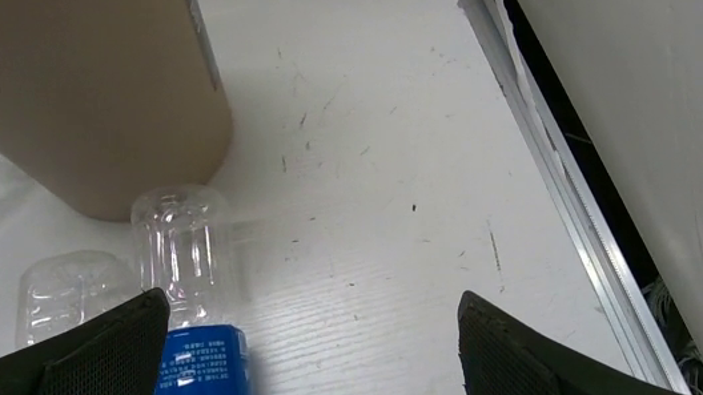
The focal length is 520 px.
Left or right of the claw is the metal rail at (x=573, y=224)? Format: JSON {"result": "right"}
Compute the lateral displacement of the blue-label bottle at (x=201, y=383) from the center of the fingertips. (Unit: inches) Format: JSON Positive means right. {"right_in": -2.6}
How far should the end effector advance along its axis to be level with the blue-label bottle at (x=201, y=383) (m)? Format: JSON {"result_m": 0.039}
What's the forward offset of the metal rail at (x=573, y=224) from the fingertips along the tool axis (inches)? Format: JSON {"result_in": 6.7}
